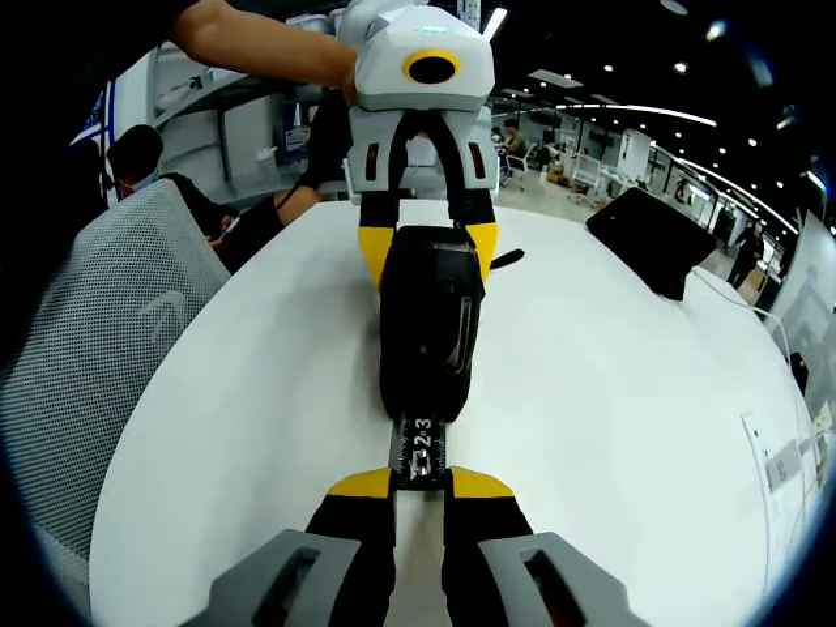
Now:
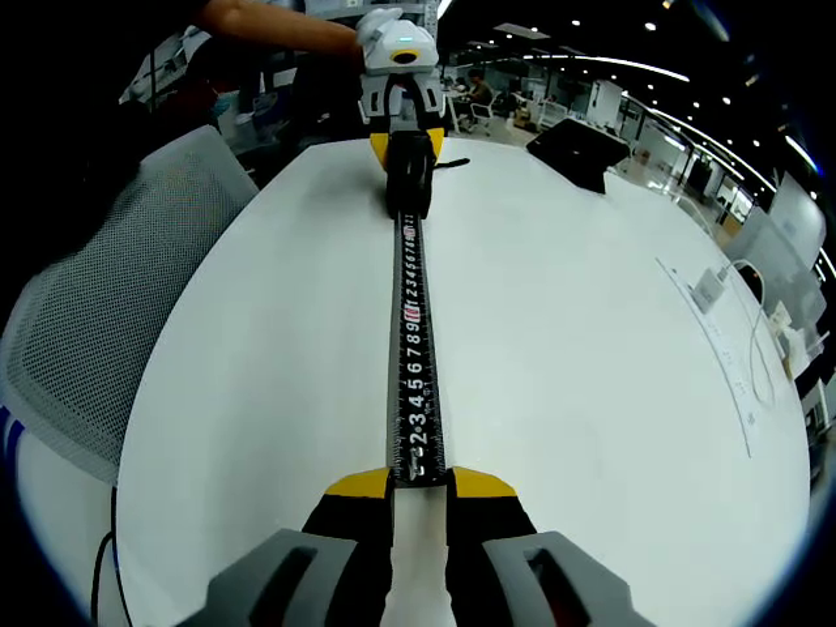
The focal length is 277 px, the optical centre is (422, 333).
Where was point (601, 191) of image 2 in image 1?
[679, 298]
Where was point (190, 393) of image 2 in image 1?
out of view
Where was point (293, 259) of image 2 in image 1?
[224, 480]
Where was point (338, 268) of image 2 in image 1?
hidden
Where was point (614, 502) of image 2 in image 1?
out of view
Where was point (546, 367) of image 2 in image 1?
out of view
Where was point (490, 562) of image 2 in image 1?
on the gripper
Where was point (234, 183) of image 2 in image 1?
[192, 269]
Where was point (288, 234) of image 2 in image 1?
[226, 409]
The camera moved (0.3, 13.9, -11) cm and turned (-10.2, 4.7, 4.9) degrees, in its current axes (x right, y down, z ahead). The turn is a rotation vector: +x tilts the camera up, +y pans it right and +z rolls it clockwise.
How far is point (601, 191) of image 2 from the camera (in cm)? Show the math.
In image 1: (679, 298)
Lens distortion: too large to triangulate
Depth ~ 40.1 cm
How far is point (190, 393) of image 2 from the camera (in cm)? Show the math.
In image 1: out of view, so can't triangulate
Depth ~ 13.9 cm
